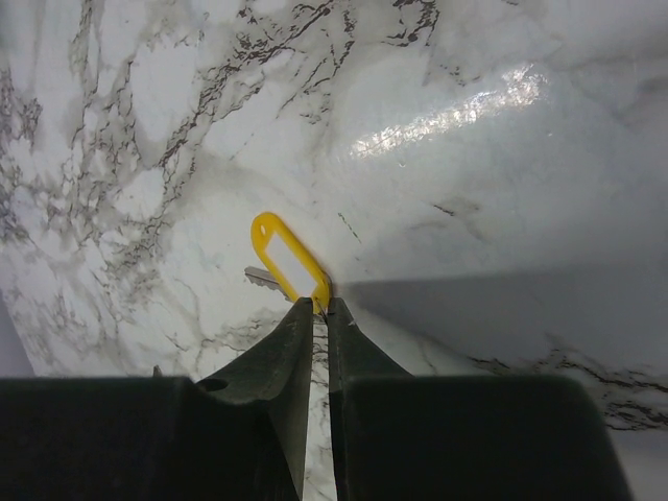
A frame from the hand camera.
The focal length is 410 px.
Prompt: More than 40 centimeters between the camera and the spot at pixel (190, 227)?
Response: no

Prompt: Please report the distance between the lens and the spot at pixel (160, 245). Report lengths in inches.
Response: 10 inches

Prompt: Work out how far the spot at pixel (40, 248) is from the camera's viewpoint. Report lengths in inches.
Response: 17 inches

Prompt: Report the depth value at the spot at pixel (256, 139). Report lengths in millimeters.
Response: 162 millimeters

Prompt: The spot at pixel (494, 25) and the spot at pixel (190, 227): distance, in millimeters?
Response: 170 millimeters

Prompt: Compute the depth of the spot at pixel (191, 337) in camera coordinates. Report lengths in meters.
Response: 0.26 meters

